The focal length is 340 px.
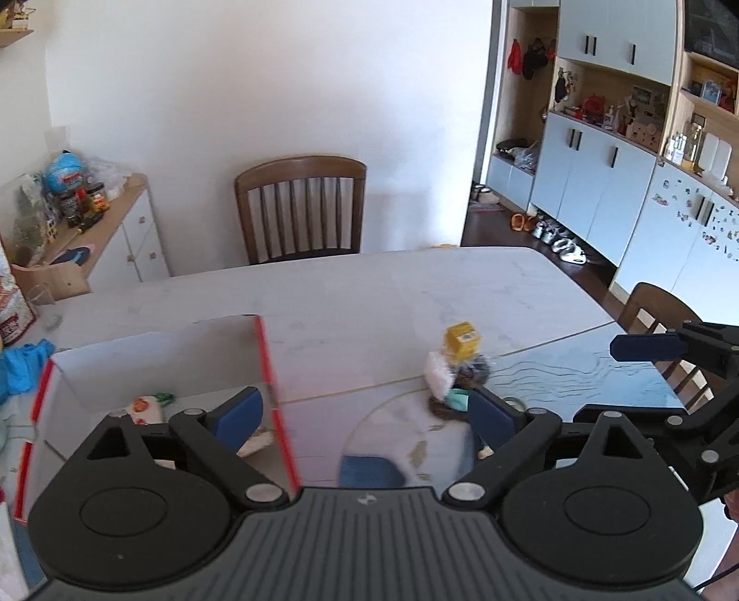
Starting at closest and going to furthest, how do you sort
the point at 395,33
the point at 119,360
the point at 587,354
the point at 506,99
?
the point at 119,360 < the point at 587,354 < the point at 395,33 < the point at 506,99

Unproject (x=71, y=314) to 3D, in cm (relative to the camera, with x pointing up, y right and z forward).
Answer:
(-1.1, -56.6, 48.6)

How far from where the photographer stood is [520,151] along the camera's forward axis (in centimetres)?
252.6

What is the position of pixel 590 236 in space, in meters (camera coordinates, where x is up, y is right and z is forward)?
(0.496, 1.558, 2.007)

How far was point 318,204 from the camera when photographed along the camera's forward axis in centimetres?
119.8

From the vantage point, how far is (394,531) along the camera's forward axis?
0.048m

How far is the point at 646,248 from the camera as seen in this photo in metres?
1.565

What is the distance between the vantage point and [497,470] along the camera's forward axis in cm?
6.5

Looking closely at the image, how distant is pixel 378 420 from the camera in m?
0.386

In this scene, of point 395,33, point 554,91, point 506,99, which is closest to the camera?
point 395,33

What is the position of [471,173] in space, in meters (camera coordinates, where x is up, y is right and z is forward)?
(0.584, 0.456, 1.376)

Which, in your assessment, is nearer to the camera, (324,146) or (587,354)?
(587,354)

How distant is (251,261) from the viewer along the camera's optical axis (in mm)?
1190

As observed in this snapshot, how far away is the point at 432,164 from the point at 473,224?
137.2 centimetres

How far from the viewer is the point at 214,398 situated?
386 millimetres

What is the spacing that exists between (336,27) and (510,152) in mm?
2295

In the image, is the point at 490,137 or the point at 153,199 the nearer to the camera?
the point at 153,199

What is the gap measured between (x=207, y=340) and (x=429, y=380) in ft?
0.847

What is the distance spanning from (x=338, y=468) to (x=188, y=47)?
3.906 ft

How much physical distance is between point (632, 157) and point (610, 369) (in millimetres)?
1906

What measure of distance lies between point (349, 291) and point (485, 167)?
2.920 meters

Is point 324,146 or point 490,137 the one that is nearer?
point 324,146

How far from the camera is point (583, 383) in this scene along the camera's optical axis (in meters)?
0.427
